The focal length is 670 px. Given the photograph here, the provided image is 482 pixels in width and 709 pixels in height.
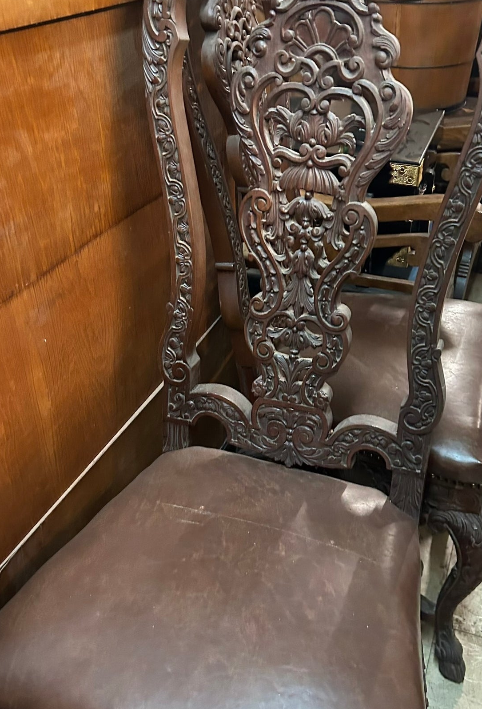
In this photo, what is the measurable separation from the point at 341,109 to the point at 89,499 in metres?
1.26

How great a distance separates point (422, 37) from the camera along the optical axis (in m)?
1.78

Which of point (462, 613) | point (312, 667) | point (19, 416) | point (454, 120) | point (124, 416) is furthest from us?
point (454, 120)

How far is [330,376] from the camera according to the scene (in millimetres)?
948

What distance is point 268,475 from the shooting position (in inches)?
38.4

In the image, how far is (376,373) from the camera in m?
1.18

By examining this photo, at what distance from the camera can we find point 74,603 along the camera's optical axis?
80 cm

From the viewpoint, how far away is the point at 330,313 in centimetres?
90

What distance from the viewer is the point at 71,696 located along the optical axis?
2.39 feet

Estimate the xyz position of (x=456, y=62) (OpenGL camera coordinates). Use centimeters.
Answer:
(64, 86, -192)

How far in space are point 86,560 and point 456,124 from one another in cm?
167

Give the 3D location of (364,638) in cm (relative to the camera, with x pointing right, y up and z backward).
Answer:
(14, -31, -77)

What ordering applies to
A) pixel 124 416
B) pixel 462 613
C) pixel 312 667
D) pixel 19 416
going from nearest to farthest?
pixel 312 667 → pixel 19 416 → pixel 124 416 → pixel 462 613

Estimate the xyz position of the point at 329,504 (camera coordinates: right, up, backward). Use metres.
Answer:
(0.12, -0.20, -0.93)

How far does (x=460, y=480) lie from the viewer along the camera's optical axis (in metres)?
1.03

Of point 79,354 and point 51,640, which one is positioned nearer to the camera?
point 51,640

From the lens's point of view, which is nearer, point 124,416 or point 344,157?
point 344,157

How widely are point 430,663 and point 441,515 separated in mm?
366

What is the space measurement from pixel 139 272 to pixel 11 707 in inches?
23.3

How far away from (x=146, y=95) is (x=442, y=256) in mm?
435

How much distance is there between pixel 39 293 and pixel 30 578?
14.3 inches

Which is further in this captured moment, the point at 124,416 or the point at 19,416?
the point at 124,416

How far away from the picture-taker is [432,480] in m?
1.06
